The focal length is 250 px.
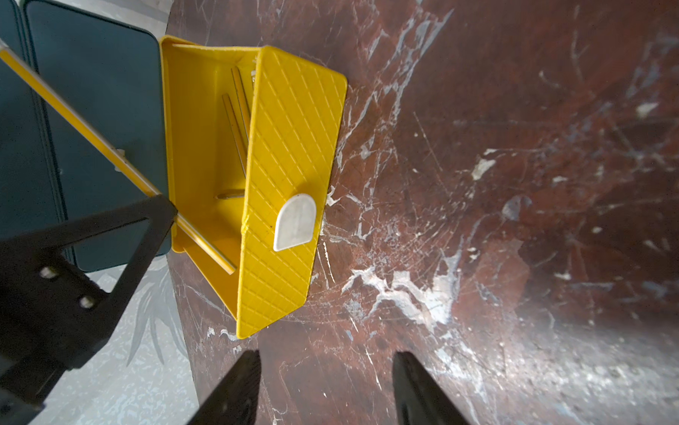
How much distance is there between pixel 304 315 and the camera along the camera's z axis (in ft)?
0.799

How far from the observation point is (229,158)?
0.960ft

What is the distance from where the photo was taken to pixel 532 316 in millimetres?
122

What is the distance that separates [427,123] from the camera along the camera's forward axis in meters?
0.144

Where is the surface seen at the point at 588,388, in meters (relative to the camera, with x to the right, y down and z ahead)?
(0.104, 0.069, 0.113)

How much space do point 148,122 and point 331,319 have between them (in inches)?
8.75

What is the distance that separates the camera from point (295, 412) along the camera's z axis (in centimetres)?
27.7

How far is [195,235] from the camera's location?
0.179m

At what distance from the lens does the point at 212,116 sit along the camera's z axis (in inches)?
11.67

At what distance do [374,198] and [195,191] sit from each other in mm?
247

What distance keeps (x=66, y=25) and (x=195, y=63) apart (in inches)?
3.95

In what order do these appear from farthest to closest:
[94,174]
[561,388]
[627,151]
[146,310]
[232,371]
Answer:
[146,310]
[94,174]
[561,388]
[627,151]
[232,371]

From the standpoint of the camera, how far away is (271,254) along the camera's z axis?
18.2cm

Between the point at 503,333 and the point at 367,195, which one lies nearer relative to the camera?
the point at 503,333

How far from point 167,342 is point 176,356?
0.136 ft

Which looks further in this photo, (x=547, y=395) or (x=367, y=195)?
(x=367, y=195)

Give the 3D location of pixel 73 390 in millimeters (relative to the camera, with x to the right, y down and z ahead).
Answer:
(-554, 345, 494)

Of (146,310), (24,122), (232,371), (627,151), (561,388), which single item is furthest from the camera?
(146,310)

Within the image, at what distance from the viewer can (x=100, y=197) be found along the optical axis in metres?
0.204

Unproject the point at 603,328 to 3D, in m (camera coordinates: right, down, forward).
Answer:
(0.105, 0.043, 0.107)

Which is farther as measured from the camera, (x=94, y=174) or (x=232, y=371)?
(x=94, y=174)

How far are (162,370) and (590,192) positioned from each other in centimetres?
81.4

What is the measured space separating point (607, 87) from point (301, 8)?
192 mm
